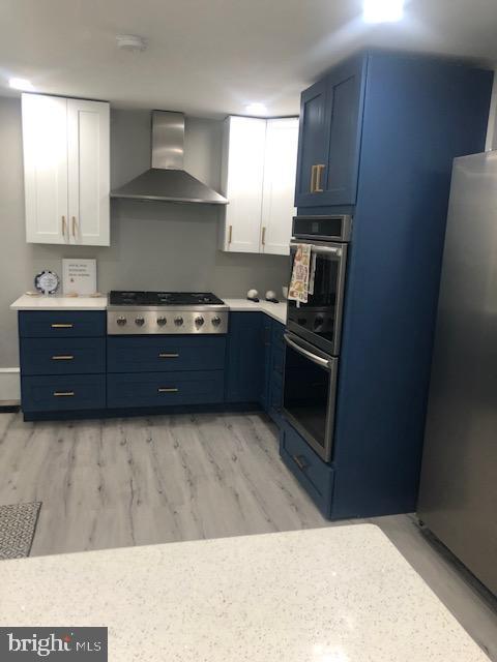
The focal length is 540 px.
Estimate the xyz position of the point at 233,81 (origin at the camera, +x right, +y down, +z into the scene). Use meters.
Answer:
(-0.09, -1.46, 3.14)

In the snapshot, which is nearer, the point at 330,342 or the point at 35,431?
the point at 330,342

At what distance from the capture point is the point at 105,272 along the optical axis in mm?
4316

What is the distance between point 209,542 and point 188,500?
6.58 feet

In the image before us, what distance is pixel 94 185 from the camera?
3.94 meters

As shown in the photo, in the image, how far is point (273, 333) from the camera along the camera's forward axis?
388cm

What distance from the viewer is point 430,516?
262 centimetres

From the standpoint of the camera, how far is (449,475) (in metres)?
2.45

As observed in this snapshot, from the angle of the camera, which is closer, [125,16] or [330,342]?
[125,16]

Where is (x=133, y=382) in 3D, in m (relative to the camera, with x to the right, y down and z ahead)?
(-0.85, 0.38, 3.95)

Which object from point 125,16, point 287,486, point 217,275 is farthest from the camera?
point 217,275

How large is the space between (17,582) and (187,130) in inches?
154

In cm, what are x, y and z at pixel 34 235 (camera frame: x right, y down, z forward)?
(-155, -70, 391)

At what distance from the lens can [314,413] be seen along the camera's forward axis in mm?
2883

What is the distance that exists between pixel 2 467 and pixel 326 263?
227 centimetres

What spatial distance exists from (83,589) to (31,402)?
3.15 metres

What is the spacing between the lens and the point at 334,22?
2.19 metres

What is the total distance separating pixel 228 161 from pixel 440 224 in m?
2.03

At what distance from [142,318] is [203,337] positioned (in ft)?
1.59

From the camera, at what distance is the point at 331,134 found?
271 cm

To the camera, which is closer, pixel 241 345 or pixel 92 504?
pixel 92 504

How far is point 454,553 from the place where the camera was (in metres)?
2.45

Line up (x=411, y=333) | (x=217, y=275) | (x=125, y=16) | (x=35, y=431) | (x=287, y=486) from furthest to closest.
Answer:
(x=217, y=275), (x=35, y=431), (x=287, y=486), (x=411, y=333), (x=125, y=16)
